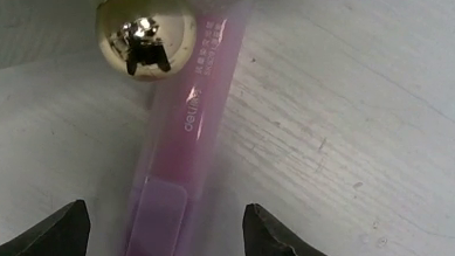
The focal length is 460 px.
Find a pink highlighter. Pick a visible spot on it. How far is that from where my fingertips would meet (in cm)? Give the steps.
Where the fingertips would meet: at (164, 215), depth ≈ 14.9 cm
Pink highlighter: at (190, 99), depth ≈ 14.6 cm
Forward = object depth - fingertip depth = 14.6 - 14.9 = -0.3 cm
Right of the fingertips ≈ 0.8 cm
Down from the fingertips ≈ -3.7 cm
Total distance = sqrt(forward^2 + right^2 + down^2) = sqrt((-0.3)^2 + 0.8^2 + (-3.7)^2) = 3.8 cm
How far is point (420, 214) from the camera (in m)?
0.162
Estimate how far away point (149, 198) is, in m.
0.147
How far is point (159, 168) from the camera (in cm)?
14.8
